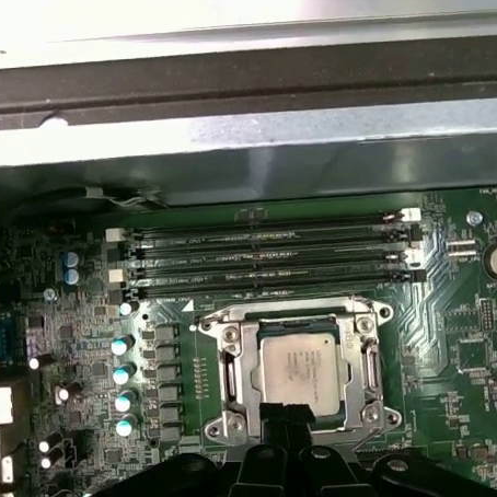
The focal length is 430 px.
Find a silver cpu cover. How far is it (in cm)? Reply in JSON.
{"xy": [293, 351], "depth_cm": 22.0}
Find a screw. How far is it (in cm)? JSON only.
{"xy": [474, 218], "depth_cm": 23.0}
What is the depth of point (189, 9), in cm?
25.7
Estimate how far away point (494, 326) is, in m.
0.229
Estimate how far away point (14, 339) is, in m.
0.227
